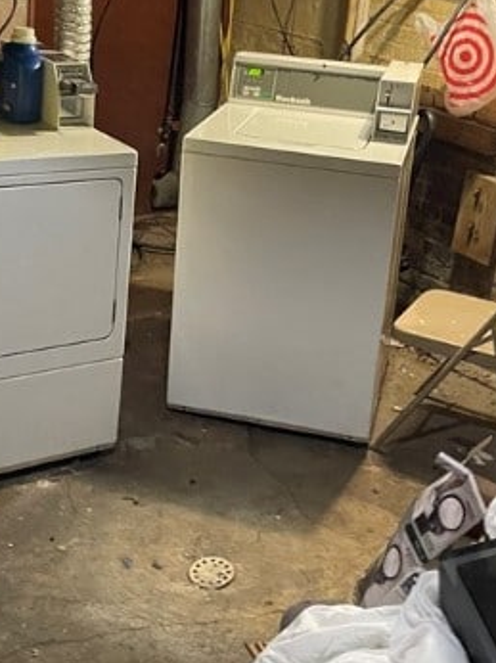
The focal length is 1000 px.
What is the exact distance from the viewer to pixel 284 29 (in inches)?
172

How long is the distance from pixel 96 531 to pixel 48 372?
1.46 feet

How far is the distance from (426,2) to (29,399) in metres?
2.28

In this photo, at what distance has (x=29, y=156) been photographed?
8.21 feet

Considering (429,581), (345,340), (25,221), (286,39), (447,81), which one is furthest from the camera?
(286,39)

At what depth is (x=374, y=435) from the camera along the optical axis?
3.27 meters

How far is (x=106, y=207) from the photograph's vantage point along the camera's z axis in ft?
8.77

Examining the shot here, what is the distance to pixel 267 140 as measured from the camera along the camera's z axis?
291 cm

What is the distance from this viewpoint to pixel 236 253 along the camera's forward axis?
2.99 meters

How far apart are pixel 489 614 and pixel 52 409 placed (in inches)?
64.3

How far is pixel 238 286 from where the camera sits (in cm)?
303

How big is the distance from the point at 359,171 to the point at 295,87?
59cm

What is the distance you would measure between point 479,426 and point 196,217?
1229 millimetres

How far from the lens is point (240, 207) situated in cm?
294

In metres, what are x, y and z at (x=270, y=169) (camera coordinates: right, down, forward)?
(0.07, -0.47, 2.87)

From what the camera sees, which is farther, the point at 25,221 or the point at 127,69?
the point at 127,69

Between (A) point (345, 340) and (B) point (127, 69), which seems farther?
(B) point (127, 69)

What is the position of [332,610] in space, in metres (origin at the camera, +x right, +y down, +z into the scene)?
(0.13, 0.45, 1.68)

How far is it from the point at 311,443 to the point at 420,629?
1.69 m

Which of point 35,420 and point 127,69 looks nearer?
point 35,420

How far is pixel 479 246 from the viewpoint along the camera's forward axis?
3.82m

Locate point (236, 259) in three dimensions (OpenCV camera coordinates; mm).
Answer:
(-35, -218, 2998)

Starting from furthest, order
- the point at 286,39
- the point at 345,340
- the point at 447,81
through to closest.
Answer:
the point at 286,39 > the point at 447,81 > the point at 345,340
